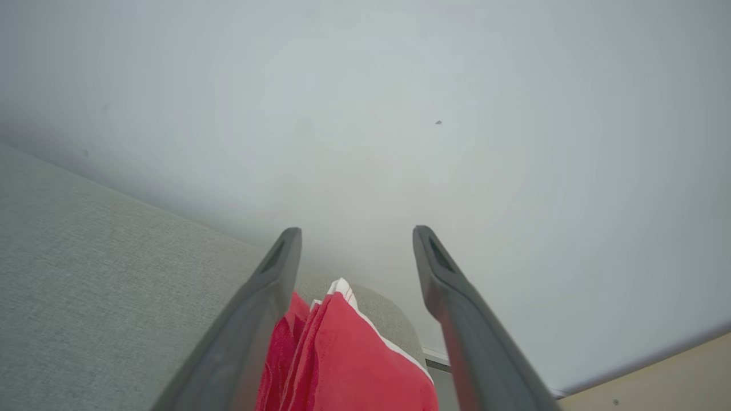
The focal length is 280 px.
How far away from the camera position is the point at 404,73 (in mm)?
318

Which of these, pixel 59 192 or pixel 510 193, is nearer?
pixel 59 192

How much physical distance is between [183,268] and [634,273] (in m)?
0.722

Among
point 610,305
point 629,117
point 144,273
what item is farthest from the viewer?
point 610,305

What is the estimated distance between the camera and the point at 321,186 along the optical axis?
413 mm

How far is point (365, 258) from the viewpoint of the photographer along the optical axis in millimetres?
500

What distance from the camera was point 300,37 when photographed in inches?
11.79

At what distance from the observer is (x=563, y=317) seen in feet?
1.960

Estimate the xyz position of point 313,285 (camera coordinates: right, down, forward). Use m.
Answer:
(-0.066, 0.072, 0.347)

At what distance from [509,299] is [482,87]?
420mm

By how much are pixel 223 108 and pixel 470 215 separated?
378 millimetres

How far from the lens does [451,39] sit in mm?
297

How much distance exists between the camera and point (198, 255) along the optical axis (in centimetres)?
28.9

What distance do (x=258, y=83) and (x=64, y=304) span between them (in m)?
0.281

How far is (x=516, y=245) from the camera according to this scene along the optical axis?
47.2 centimetres

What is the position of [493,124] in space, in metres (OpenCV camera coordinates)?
(0.160, -0.131, 0.351)

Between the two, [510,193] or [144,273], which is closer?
[144,273]

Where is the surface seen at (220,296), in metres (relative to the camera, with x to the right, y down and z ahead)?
(-0.143, 0.068, 0.272)

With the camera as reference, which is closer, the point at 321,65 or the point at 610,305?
the point at 321,65

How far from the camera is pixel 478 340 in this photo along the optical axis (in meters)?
0.066

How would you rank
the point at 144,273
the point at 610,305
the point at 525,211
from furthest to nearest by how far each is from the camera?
1. the point at 610,305
2. the point at 525,211
3. the point at 144,273

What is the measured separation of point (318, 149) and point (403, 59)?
0.150 metres

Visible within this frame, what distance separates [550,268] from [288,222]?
47.2 cm
